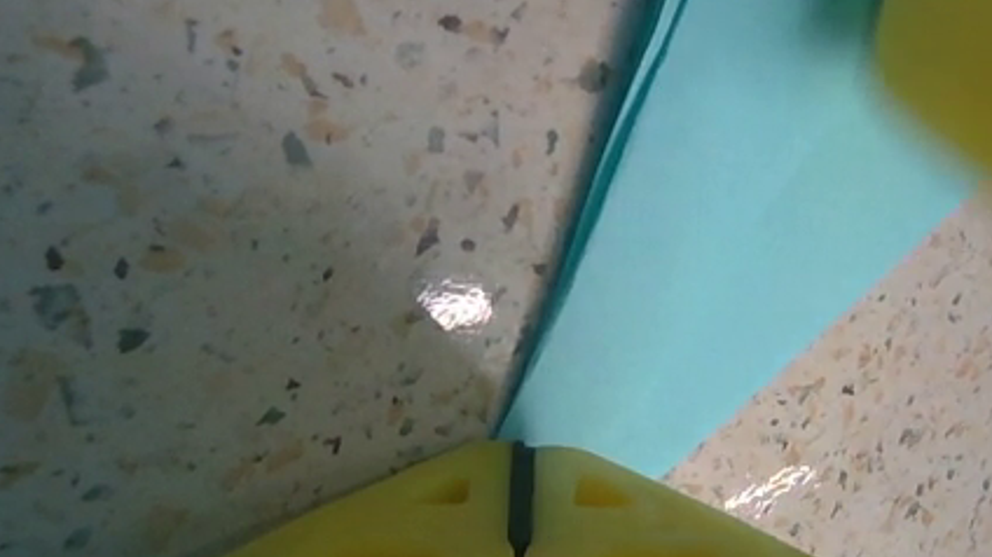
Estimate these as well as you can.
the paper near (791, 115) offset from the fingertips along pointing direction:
3.1 centimetres
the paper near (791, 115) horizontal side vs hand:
right
